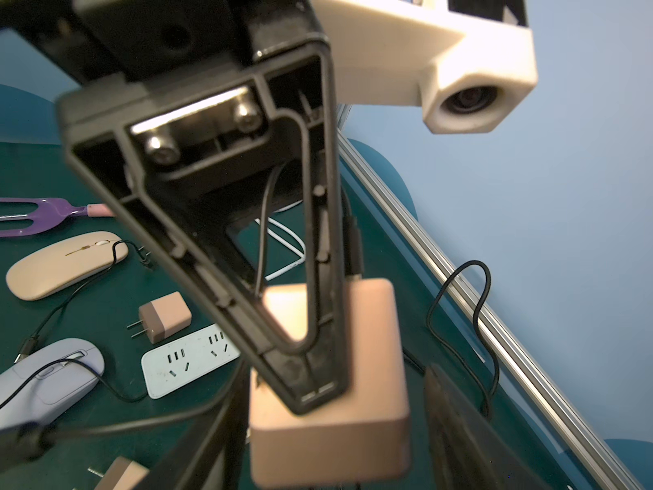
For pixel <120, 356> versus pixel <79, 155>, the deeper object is pixel <120, 356>.
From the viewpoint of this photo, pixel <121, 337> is 0.34 meters away.
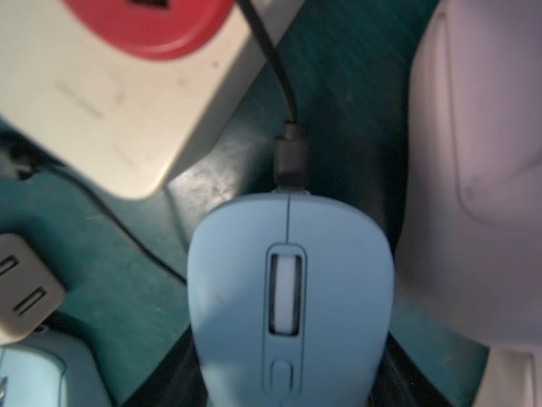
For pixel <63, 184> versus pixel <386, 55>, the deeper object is pixel <63, 184>.
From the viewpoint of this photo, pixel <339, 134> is 0.07 meters away.
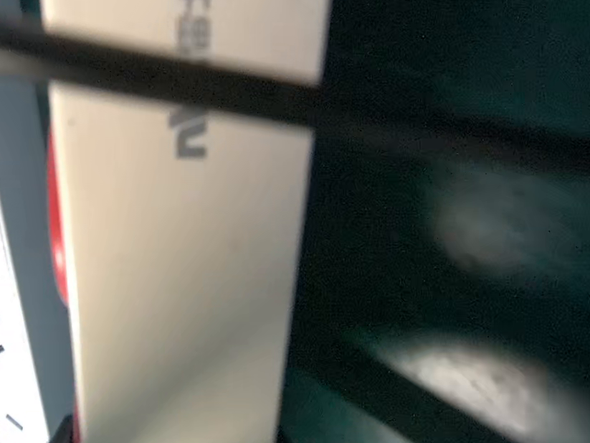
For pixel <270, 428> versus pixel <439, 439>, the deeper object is pixel <439, 439>.
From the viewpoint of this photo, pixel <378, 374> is 0.10 meters away.
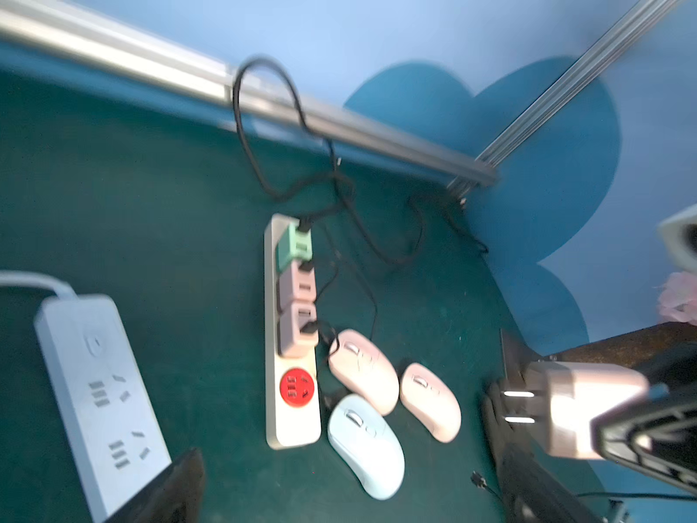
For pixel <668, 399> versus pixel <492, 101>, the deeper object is pixel <492, 101>.
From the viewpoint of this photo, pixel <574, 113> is 0.58 meters away.
